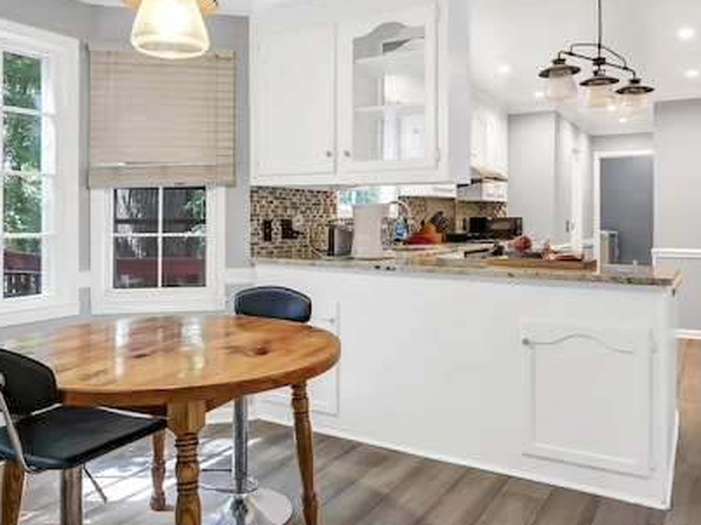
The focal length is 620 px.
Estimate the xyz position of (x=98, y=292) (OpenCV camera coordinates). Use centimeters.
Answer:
(-139, 16, 344)

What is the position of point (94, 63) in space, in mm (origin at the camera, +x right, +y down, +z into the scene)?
(-1393, -1085, 3322)

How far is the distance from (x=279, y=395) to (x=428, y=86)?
1.91m

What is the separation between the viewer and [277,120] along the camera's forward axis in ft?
11.5

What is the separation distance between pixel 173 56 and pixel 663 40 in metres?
3.71

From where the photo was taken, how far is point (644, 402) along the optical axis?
2573 mm

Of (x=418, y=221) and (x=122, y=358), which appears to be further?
(x=418, y=221)

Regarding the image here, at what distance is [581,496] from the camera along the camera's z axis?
2.71 meters

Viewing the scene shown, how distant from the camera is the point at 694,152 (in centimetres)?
612

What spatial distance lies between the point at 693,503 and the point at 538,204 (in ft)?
14.6

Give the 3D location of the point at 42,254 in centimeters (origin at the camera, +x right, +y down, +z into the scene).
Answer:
(-163, -4, 329)

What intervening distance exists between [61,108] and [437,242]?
3104mm

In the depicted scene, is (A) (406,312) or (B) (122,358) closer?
(B) (122,358)

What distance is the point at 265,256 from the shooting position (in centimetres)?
365

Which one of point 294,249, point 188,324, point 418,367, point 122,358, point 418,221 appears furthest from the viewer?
point 418,221

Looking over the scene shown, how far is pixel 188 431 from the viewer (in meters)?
1.72

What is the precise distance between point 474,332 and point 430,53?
1360mm

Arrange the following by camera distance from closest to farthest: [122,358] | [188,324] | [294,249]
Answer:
[122,358]
[188,324]
[294,249]

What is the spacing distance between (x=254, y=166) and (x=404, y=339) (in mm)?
1329

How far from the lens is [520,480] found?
285 centimetres

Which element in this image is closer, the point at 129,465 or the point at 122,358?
the point at 122,358

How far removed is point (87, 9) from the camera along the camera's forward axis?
3321mm

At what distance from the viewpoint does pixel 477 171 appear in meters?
5.54
